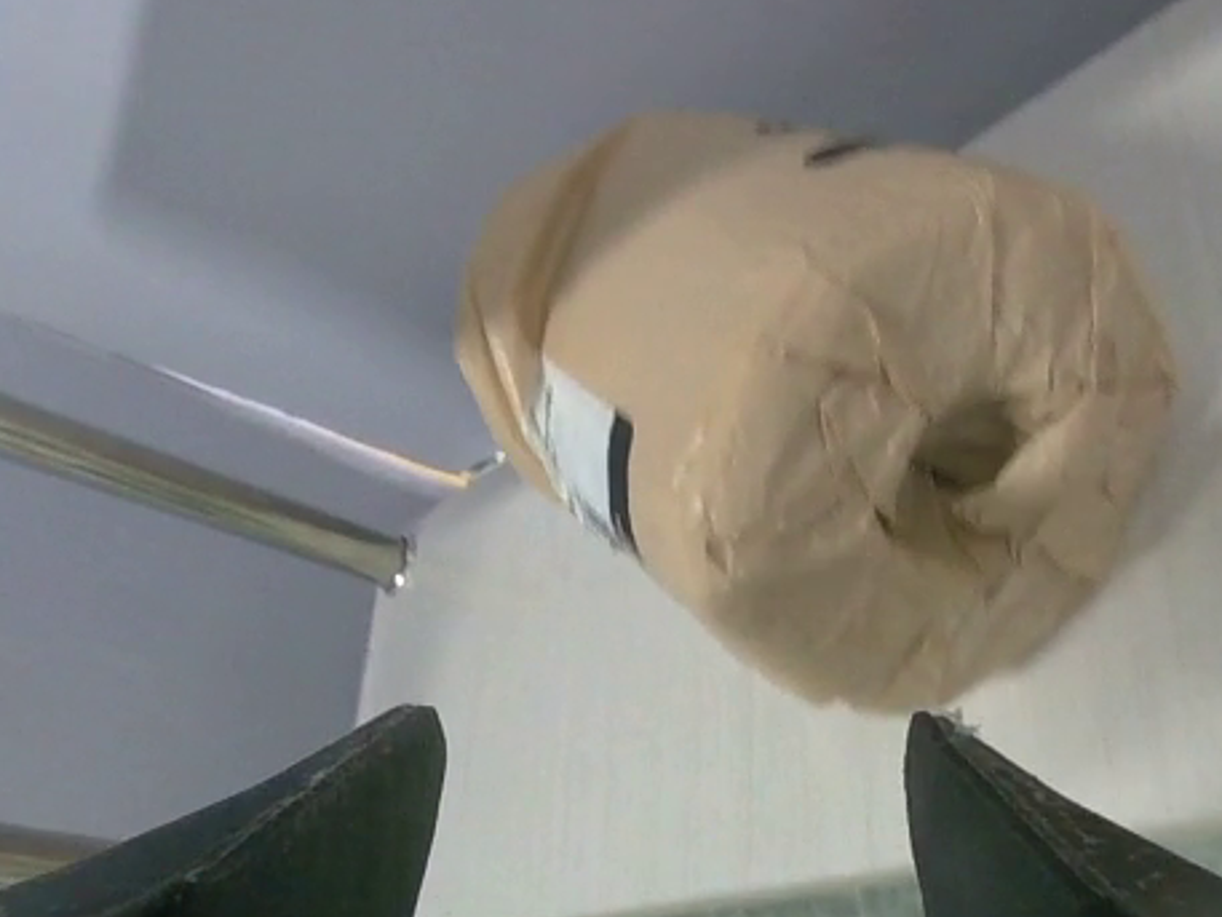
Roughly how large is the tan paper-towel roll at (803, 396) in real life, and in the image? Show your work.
Actual span ≈ 15.8 cm
Edges: (467, 278), (1128, 511)
Span in the image = sqrt((1128 - 467)^2 + (511 - 278)^2) = 701 px
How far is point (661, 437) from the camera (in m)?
0.18
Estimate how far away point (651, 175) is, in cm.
22.0
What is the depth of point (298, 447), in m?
0.62
